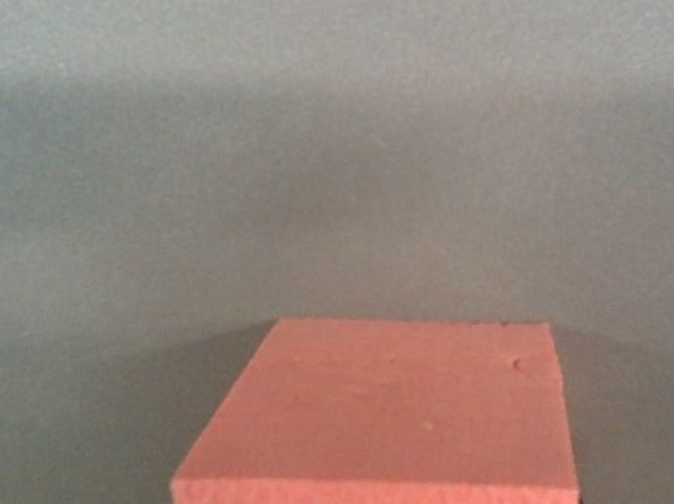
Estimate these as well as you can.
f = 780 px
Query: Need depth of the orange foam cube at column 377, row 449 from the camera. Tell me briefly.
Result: Somewhere near 4.8 inches.
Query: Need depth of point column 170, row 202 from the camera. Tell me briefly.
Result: Somewhere near 6.6 inches.
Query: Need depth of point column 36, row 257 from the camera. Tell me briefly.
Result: Somewhere near 6.9 inches.
